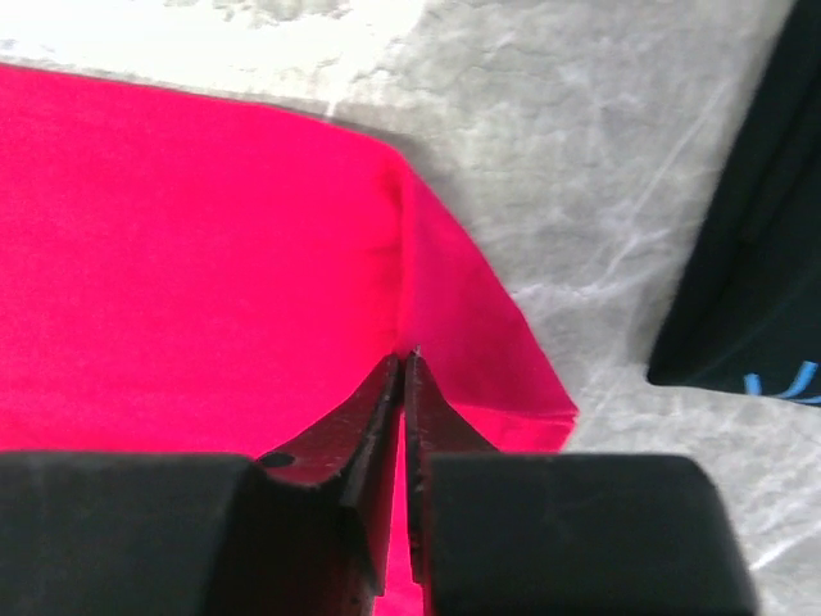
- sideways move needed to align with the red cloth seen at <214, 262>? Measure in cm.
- left 5.2 cm
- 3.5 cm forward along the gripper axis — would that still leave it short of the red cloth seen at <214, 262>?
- no
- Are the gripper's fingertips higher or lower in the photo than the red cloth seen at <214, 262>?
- lower
